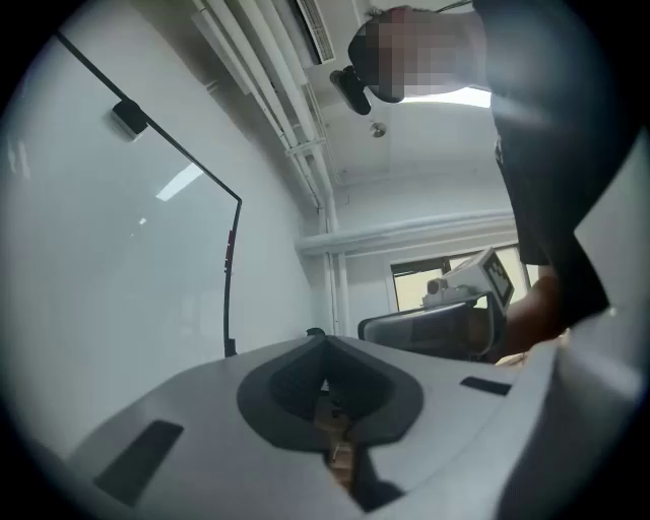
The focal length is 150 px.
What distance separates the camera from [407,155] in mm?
2013

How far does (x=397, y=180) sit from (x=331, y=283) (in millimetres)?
2017

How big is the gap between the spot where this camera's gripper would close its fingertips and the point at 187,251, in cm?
50.3

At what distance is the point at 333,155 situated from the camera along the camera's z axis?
6.867 feet

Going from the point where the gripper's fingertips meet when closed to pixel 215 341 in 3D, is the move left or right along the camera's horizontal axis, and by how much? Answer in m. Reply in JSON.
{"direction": "left", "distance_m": 0.371}

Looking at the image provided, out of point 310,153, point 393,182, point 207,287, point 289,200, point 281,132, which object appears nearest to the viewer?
point 207,287

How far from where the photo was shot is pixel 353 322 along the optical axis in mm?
1951

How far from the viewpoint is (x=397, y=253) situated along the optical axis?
84.56 inches

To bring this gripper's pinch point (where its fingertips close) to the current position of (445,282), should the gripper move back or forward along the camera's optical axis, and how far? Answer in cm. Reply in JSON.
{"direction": "forward", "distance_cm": 5.4}

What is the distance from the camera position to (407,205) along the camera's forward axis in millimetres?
2074

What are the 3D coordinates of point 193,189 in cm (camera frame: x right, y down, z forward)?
(-44.3, -23.8, 39.3)

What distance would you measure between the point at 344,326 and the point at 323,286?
0.636 meters

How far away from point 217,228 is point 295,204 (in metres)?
1.789

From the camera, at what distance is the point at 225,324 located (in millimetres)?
463

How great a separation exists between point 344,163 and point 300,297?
2146 millimetres

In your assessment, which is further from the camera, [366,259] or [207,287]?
[366,259]

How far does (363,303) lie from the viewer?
2.015 meters

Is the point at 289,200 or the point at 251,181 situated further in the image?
the point at 289,200

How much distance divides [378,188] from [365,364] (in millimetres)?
2656

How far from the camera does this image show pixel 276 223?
1.585 meters

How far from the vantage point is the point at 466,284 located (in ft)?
0.436

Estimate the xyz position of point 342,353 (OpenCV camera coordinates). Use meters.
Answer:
(0.011, 0.058, 0.085)

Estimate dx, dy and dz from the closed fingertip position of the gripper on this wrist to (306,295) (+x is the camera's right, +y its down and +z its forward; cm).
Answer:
(-27.3, 42.5, 195.0)

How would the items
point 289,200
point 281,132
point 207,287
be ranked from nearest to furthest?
point 207,287, point 281,132, point 289,200

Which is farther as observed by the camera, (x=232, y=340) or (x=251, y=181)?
(x=251, y=181)

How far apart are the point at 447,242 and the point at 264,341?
2676 millimetres

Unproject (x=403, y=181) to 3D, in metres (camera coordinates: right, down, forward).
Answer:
(1.300, -1.317, 2.228)
